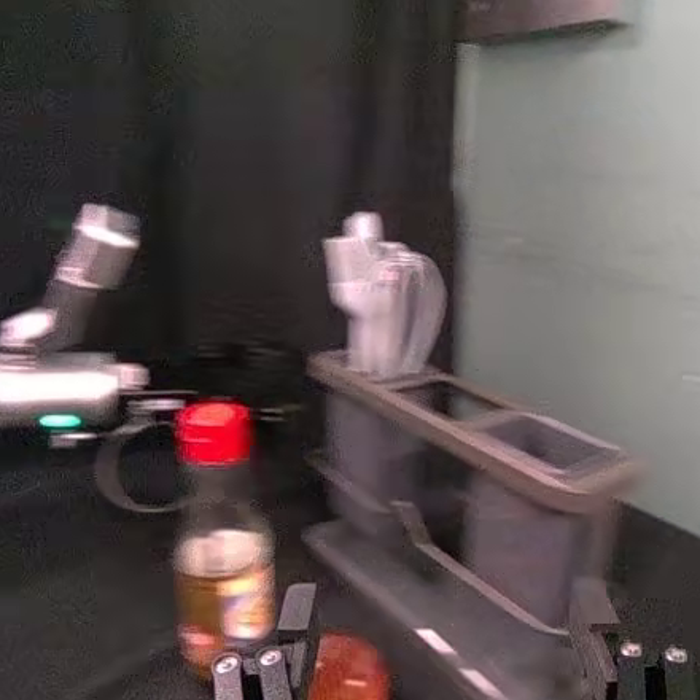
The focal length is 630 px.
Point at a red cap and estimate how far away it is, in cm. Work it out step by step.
Pixel: (213, 431)
Edges: (213, 403), (213, 463)
Size in the image = 463 − 403 = 60 px
Actual size ≈ 3.1 cm
Distance from the camera = focal length × actual size / size in the image = 630 × 3.1 / 60 = 32.5 cm
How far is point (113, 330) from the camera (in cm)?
88.7
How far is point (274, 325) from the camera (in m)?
1.02
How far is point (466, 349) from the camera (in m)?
1.12
